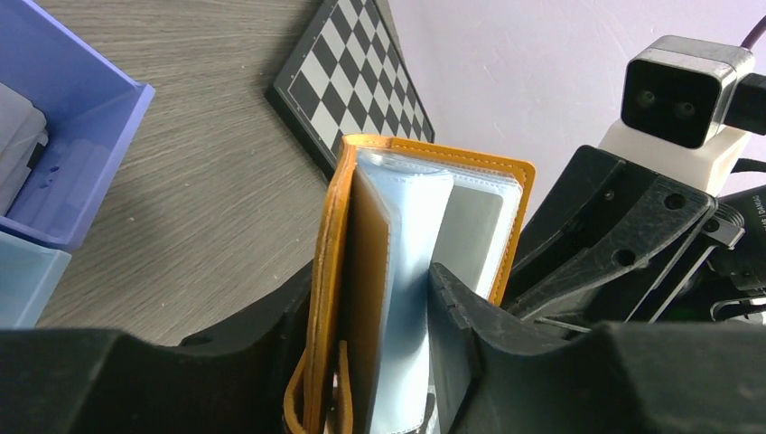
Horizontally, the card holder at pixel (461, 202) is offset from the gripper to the right.
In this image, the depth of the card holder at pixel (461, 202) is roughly 14 centimetres.
